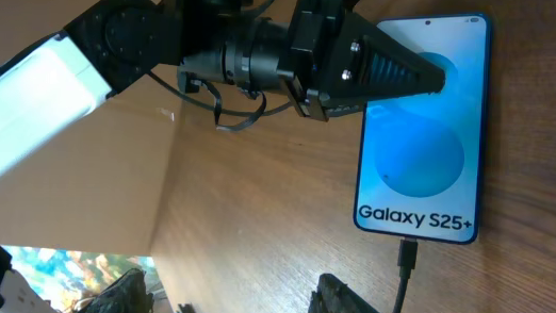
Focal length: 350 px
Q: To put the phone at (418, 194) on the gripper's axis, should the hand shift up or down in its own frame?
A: Down
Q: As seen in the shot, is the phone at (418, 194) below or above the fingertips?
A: Above
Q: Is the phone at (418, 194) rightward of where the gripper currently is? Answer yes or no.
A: Yes
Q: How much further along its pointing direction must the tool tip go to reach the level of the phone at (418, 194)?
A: About 5.7 in
